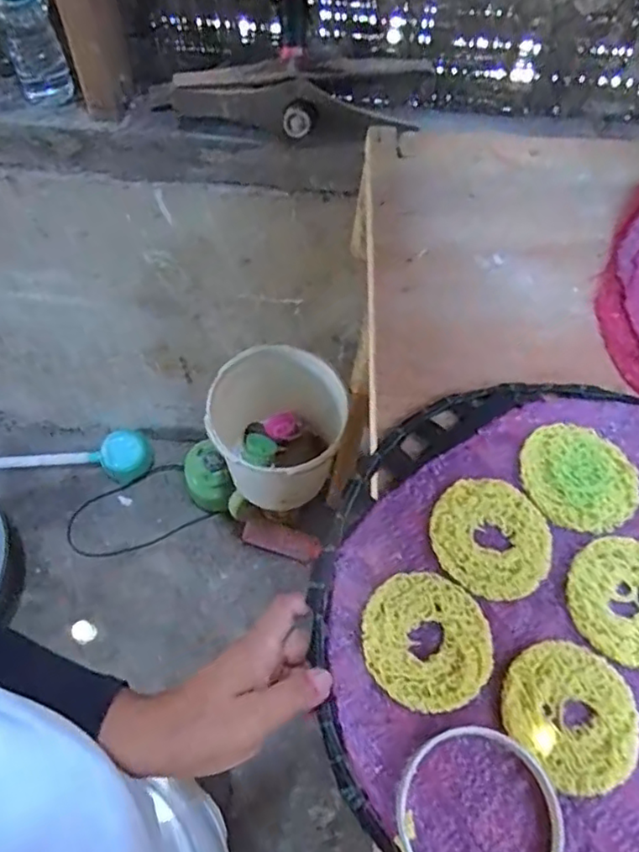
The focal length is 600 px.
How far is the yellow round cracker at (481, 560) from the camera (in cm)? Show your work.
Edges: (428, 537), (552, 537)
Actual size ≈ 8.3 cm
Size in pixels = 552 - 428 = 124 px
Depth = focal length × actual size / size in pixels = 600 × 8.3 / 124 = 40.2 cm
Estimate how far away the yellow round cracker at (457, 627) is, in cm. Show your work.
Edges: (427, 571), (427, 714)
Actual size ≈ 8.9 cm
Size in pixels = 714 - 571 = 143 px
Depth = focal length × actual size / size in pixels = 600 × 8.9 / 143 = 37.3 cm
